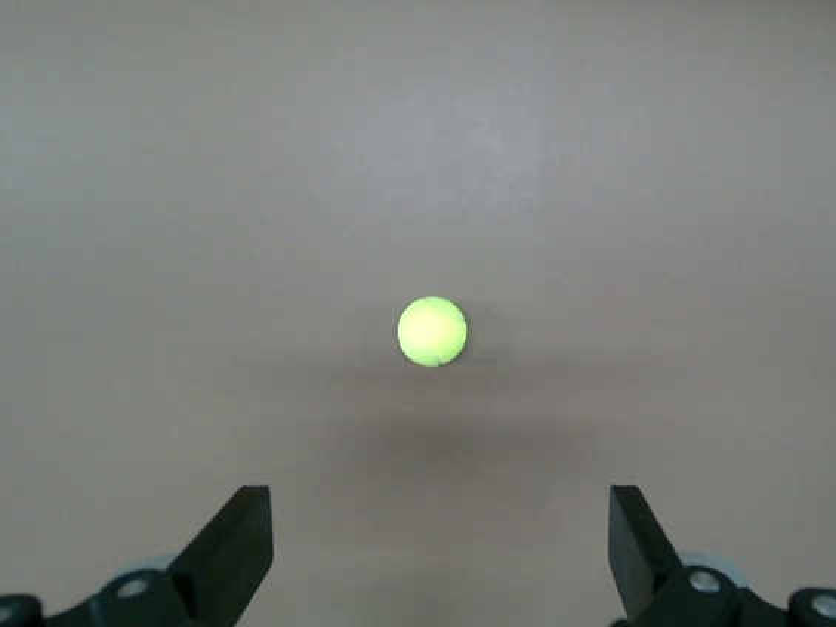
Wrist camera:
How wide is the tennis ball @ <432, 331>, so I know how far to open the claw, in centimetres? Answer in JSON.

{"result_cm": 6.8}

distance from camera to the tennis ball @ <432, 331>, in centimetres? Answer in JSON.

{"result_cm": 53.7}

